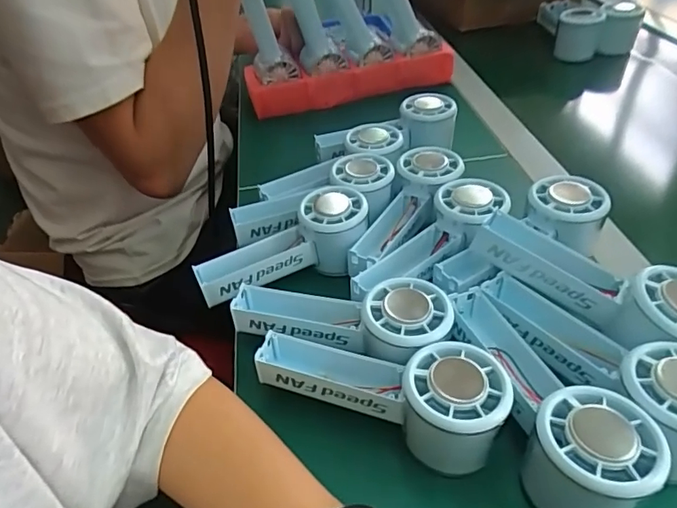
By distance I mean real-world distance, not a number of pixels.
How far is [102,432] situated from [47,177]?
43.6 cm

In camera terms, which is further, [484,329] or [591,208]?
[591,208]

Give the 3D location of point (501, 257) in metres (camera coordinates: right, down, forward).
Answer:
(0.114, 0.002, 0.369)

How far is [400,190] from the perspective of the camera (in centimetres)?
45.6

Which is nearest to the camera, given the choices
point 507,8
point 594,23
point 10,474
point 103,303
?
point 10,474

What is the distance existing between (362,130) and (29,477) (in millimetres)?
408

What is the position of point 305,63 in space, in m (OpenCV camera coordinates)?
(-0.047, -0.263, 0.695)

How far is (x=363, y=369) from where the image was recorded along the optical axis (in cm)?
32.9

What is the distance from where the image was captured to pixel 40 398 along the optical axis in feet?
0.715

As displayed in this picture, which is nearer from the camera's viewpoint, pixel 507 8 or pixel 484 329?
pixel 484 329

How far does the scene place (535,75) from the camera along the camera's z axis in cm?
81.7

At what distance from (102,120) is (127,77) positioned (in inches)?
1.78

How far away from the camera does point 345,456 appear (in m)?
0.336

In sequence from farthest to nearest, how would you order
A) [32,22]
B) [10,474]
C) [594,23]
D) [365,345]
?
[594,23], [32,22], [365,345], [10,474]

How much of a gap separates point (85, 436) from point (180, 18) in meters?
0.353

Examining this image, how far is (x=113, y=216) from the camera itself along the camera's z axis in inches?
24.12

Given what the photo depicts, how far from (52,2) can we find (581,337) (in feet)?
1.593

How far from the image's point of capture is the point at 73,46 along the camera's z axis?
41.5 cm

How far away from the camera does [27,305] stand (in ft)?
0.730

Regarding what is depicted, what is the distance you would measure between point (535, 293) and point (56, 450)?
0.307 metres

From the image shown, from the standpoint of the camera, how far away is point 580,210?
40.1cm

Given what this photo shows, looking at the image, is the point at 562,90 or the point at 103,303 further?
the point at 562,90

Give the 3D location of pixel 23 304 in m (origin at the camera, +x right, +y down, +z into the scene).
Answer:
(-0.145, 0.023, 0.221)
